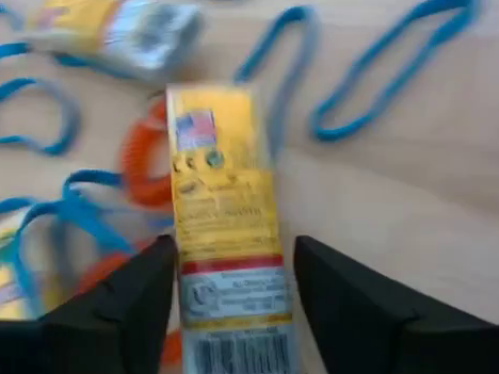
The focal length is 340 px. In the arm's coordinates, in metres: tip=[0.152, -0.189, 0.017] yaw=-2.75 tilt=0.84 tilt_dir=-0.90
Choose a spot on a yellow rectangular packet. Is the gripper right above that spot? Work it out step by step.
Yellow rectangular packet: pixel (225, 227)
Where the gripper would land: (233, 249)
Error right in the picture ~ 0.000 m
Error up in the picture ~ 0.003 m
Picture right, in the arm's axes = (cos(yaw), sin(yaw)) = (cos(-2.75), sin(-2.75)) = (-0.924, -0.382)
Picture up, in the arm's axes = (-sin(yaw), cos(yaw)) = (0.382, -0.924)
Move = error right * picture right + error up * picture up = 0.000 * (-0.924, -0.382) + 0.003 * (0.382, -0.924) = (0.001, -0.003) m
New position = tip + move = (0.152, -0.189) + (0.001, -0.003) = (0.153, -0.192) m
Length of the move = sqrt(0.001**2 + (-0.003)**2) = 0.003 m
Lined up (within 0.02 m)? 0.003 < 0.02, so yes
